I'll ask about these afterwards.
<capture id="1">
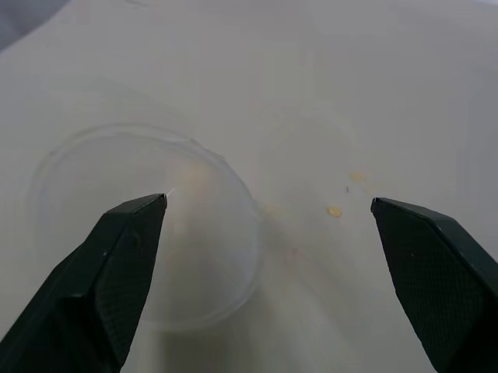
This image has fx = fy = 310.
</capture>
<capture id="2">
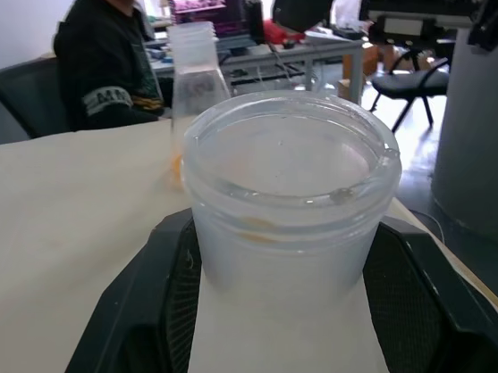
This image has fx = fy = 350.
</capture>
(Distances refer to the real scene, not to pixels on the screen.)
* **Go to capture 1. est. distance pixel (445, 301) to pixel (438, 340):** 1.0 cm
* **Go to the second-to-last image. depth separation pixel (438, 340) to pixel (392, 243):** 2.2 cm
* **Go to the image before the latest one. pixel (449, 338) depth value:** 6.3 cm
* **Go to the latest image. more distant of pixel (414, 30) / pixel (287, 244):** pixel (414, 30)
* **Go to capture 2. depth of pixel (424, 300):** 6.2 cm
